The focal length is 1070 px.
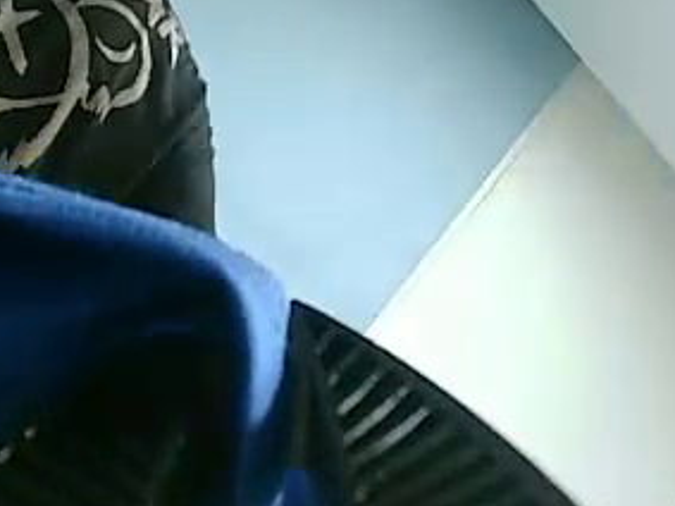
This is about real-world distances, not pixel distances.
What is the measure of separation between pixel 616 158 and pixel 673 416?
0.824 metres

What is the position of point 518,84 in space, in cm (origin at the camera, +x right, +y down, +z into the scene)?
(51.2, -47.5, 300.9)

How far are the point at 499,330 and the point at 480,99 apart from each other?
0.656 metres

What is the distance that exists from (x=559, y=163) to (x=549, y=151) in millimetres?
48

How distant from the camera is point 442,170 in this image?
9.603 ft

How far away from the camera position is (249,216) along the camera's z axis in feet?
8.862

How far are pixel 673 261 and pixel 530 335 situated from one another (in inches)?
21.92

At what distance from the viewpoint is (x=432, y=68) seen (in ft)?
9.449

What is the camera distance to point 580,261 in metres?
3.168

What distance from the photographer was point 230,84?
263.7 cm

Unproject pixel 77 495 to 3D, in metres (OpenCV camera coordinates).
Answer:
(-0.023, 0.022, 0.099)

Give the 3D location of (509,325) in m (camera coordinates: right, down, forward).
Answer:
(0.487, 0.205, 3.078)

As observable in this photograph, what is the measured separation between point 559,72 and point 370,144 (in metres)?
0.641

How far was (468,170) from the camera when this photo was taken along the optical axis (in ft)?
9.730

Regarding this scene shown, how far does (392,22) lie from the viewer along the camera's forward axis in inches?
110.76

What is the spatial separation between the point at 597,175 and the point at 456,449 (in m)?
3.157

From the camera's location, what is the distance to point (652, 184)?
10.677 feet

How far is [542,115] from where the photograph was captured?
120.22 inches
